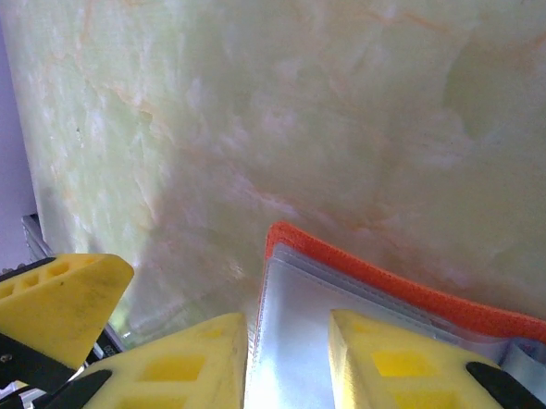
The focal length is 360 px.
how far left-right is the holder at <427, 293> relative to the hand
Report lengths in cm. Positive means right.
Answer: 4
